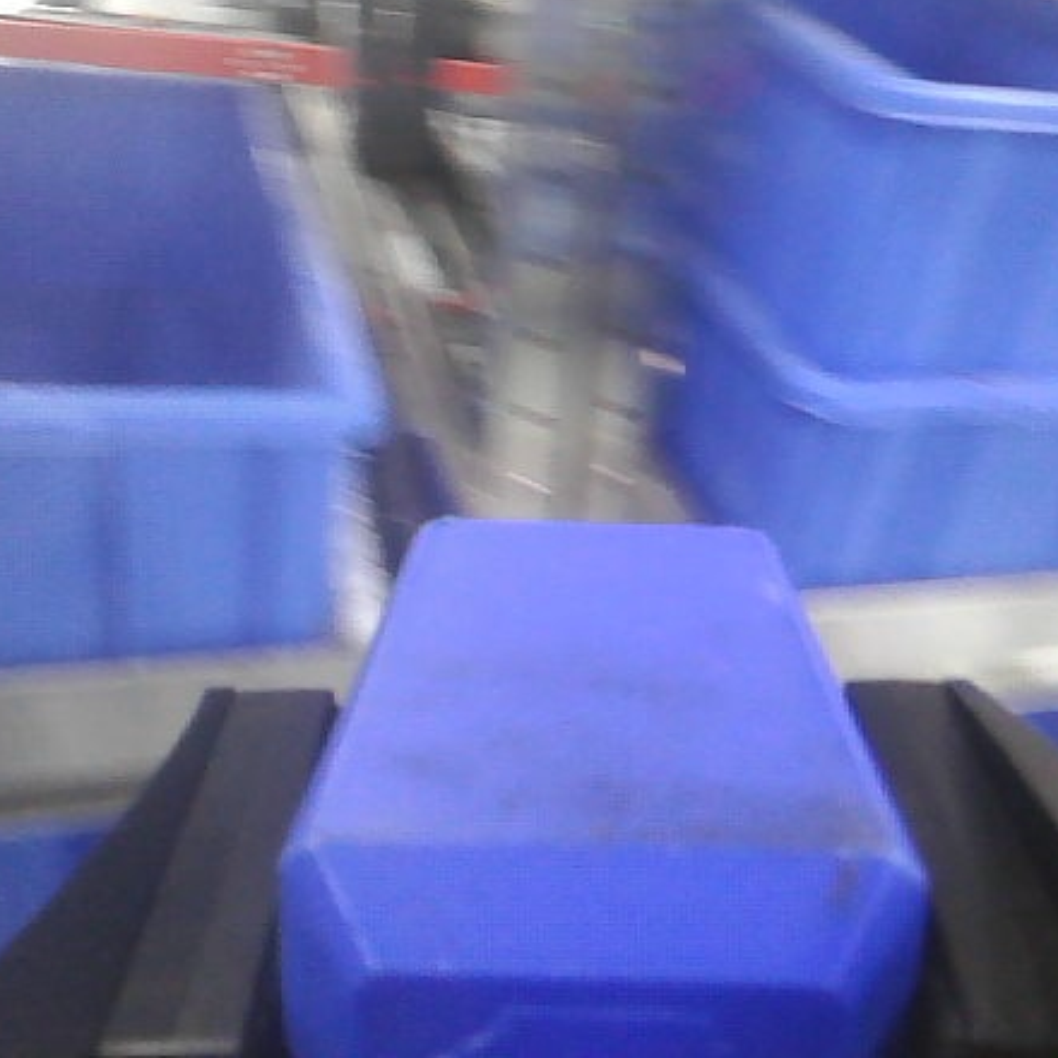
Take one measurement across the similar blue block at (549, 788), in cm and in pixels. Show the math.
Actual span: about 4.1 cm
Endpoints: (311, 788), (886, 788)
Apparent span = 886 - 311 = 575 px
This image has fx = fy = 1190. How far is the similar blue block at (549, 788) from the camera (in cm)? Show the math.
Depth = focal length * actual span / apparent span = 1190 * 4.1 / 575 = 8.5 cm
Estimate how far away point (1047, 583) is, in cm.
76.1
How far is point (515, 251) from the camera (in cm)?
66.1
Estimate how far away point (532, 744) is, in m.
0.090
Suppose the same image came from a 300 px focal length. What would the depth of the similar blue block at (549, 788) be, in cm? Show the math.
Depth = focal length * actual span / apparent span = 300 * 4.1 / 575 = 2.1 cm
